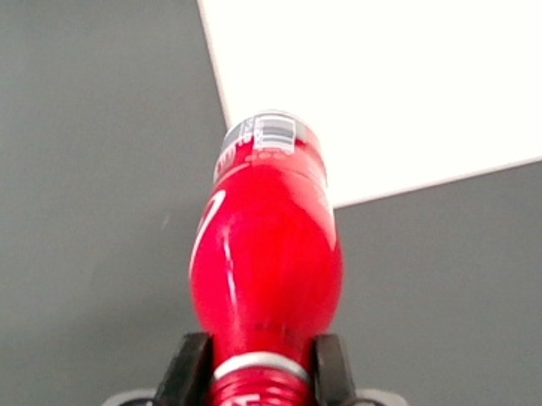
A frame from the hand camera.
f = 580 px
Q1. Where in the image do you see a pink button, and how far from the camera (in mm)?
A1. No pink button visible

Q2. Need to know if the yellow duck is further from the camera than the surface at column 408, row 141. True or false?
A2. Not found

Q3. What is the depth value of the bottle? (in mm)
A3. 165

